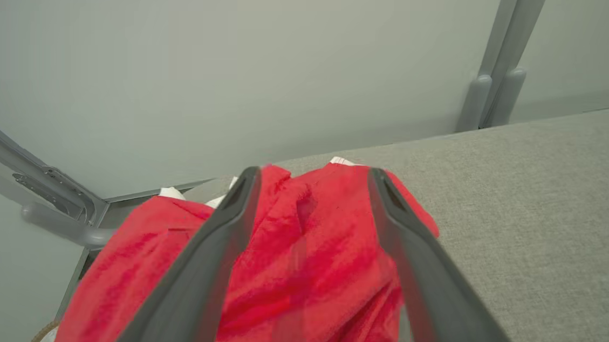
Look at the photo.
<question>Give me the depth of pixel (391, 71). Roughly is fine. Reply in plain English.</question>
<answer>Pixel (391, 71) sits 46 cm from the camera.</answer>
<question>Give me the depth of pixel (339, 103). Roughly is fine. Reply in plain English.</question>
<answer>Pixel (339, 103) sits 51 cm from the camera.</answer>
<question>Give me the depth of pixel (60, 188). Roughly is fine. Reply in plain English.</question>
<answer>Pixel (60, 188) sits 58 cm from the camera.</answer>
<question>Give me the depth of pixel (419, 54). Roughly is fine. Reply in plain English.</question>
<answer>Pixel (419, 54) sits 44 cm from the camera.</answer>
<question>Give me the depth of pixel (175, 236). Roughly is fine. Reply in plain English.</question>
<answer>Pixel (175, 236) sits 18 cm from the camera.</answer>
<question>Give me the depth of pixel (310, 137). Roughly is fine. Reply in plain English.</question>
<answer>Pixel (310, 137) sits 58 cm from the camera.</answer>
